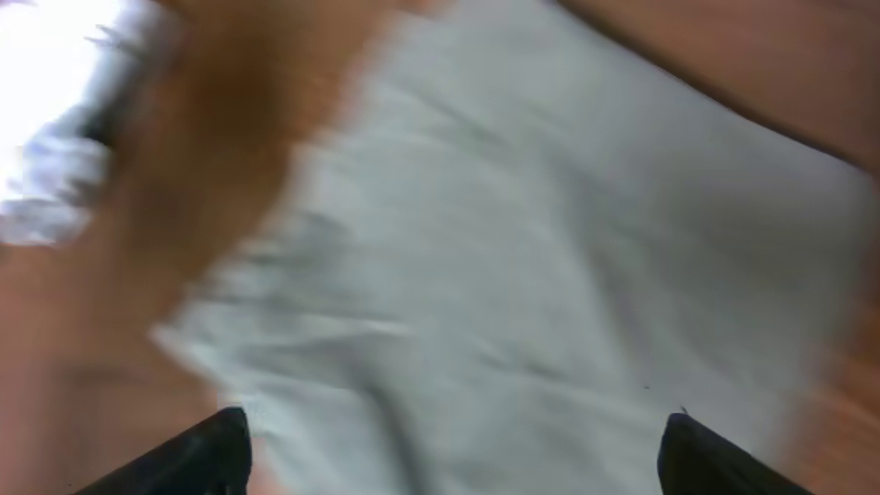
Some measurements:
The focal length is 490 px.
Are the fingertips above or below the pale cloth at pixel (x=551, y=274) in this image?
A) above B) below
B)
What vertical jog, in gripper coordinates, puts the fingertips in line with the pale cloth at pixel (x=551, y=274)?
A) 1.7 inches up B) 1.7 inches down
B)
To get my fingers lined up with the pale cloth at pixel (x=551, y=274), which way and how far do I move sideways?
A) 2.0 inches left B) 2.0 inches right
B)
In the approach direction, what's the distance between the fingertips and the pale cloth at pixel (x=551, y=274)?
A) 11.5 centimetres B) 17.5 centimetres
B)
